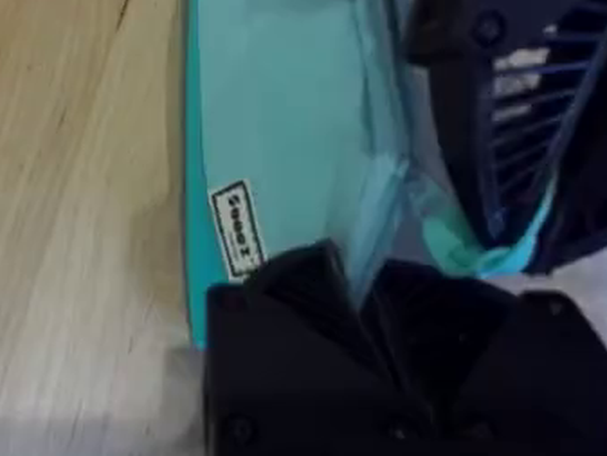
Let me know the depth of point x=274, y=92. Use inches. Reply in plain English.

Approximately 8.5 inches.

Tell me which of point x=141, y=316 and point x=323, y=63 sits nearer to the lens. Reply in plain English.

That would be point x=323, y=63.

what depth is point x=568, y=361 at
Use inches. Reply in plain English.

Around 5.0 inches.

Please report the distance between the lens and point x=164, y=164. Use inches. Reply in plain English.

The camera is 11.2 inches from point x=164, y=164.

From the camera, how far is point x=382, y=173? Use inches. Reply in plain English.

The camera is 7.3 inches from point x=382, y=173.

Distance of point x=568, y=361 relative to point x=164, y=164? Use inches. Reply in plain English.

Close to 7.7 inches.

